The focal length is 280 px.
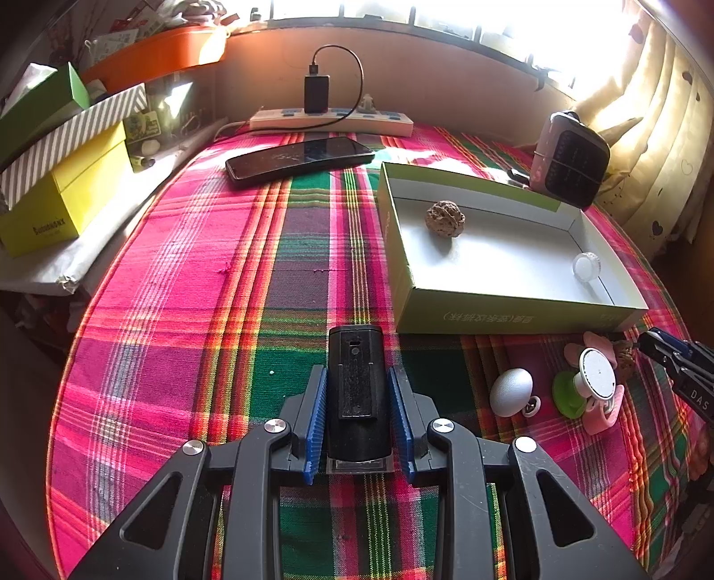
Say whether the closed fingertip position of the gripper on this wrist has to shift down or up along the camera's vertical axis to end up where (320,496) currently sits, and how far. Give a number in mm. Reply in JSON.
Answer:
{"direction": "down", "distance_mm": 47}

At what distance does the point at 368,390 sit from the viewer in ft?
0.34

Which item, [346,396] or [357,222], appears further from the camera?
[357,222]

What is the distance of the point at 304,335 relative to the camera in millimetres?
143

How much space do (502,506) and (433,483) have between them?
0.075 ft

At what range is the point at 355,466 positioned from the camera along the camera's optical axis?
0.297 ft

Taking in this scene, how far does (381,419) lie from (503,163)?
45.9 cm

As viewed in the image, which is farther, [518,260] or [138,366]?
[518,260]

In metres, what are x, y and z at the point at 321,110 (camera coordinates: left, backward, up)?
(0.056, -0.350, 0.301)

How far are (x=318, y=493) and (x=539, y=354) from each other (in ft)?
0.50

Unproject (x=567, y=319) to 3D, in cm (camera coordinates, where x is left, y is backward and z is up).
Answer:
(-13.5, -13.8, -1.0)

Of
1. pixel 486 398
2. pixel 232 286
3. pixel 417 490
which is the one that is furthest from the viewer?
pixel 232 286

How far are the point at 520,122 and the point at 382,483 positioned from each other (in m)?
0.70

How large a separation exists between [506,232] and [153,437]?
30.1cm

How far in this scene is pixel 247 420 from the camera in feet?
0.37

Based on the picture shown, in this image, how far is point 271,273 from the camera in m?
0.17

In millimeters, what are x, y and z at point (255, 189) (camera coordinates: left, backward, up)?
(95, -230, 107)

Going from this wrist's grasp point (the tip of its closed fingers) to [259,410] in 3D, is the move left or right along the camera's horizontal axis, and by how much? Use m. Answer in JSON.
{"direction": "left", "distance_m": 0.045}

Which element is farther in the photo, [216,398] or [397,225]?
[397,225]

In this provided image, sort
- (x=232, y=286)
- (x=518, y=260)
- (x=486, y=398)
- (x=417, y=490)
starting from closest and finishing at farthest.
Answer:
(x=417, y=490) → (x=486, y=398) → (x=232, y=286) → (x=518, y=260)

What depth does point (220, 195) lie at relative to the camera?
222 millimetres

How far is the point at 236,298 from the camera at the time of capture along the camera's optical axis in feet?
0.50

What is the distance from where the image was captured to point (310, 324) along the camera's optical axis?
14.8cm

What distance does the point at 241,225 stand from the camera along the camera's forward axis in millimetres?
198

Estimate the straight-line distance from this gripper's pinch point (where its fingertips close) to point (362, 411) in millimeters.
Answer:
32

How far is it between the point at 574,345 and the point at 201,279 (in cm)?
25.5

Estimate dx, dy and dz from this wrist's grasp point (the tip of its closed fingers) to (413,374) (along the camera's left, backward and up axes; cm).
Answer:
(-2.9, -0.4, -0.2)
